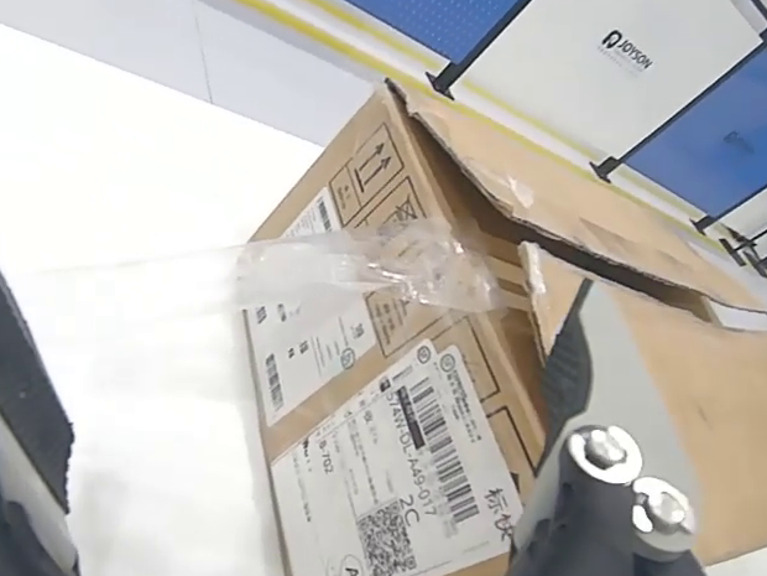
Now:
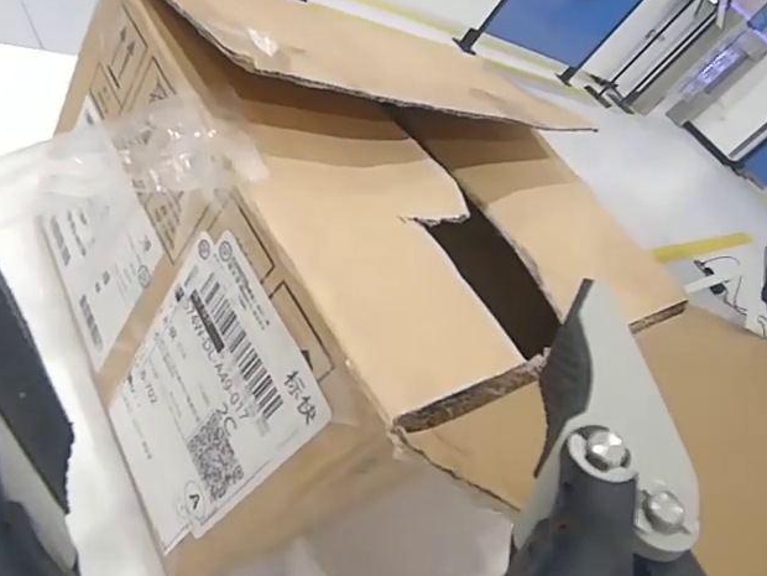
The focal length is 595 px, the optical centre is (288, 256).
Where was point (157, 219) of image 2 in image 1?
[377, 314]
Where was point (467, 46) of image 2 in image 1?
[603, 173]
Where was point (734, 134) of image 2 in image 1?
out of view
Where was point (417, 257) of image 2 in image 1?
hidden
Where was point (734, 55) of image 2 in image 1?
out of view
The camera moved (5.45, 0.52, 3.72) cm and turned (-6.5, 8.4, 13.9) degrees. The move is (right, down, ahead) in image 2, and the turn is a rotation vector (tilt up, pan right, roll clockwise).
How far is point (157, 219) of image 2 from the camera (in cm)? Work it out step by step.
Same point in image 1: (377, 314)
Lens distortion: small
With the camera's turn undone = (377, 314) rotated by (6.5, -8.4, -13.9) degrees = (293, 234)
Disparity in x = 293 - 157 = 136 px
Pixels from centre = 293 - 288 = 5 px
Depth = (focal length · move right - pixels from centre · move ahead) / disparity = (595 · 5.45 - 5 · 3.72) / 136 = (3242.75 - 18.6) / 136 = 3224.15 / 136 = 23.7 cm
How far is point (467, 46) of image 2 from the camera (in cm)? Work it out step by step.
Same point in image 1: (603, 173)
Lens distortion: small
With the camera's turn undone = (603, 173) rotated by (6.5, -8.4, -13.9) degrees = (471, 49)
Disparity in x = 471 - 467 = 4 px, too small to triangulate
Estimated depth ≈ 351.8 cm
